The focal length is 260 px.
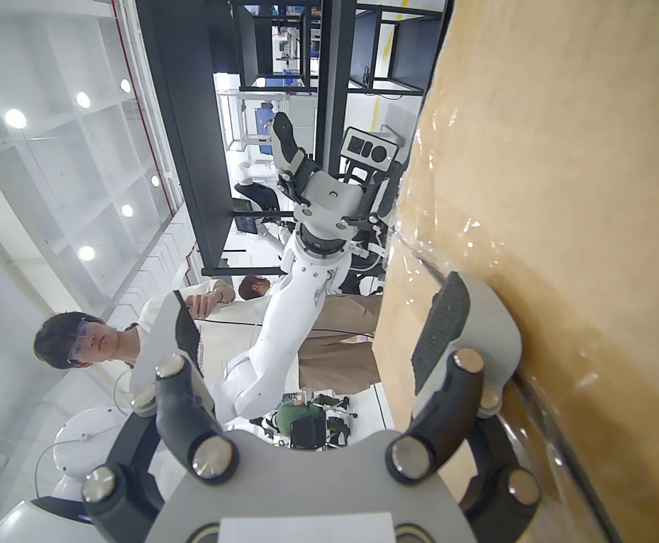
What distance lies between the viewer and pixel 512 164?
0.082m

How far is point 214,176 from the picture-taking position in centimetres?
66.2

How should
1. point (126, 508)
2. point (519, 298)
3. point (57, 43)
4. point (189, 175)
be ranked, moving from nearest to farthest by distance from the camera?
point (126, 508) → point (519, 298) → point (189, 175) → point (57, 43)

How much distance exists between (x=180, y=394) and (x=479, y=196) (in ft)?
0.379

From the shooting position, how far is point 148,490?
0.062m

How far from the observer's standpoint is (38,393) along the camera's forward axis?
327.6 centimetres

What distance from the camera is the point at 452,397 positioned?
2.68 inches

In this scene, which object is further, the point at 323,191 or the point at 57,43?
the point at 57,43

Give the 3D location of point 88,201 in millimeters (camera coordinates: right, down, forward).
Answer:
(-3665, -1038, 3787)

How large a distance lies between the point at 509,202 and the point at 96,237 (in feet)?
17.530

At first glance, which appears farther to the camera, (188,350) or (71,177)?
(71,177)

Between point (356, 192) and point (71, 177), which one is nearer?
point (356, 192)

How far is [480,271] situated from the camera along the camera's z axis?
0.100m

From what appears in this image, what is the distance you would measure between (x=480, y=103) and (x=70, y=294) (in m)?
4.784

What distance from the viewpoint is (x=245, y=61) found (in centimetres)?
111.2

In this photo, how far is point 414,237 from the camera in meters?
0.146

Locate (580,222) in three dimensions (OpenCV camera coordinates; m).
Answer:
(0.061, -0.012, 0.063)

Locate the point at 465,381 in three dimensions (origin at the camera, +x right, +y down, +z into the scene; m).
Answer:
(0.035, 0.030, 0.070)

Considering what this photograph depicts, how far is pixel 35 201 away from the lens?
10.057 ft

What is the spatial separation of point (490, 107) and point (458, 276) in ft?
0.199

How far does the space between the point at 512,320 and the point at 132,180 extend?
5.728 metres

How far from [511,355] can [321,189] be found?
230mm

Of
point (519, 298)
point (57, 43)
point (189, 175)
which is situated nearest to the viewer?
point (519, 298)
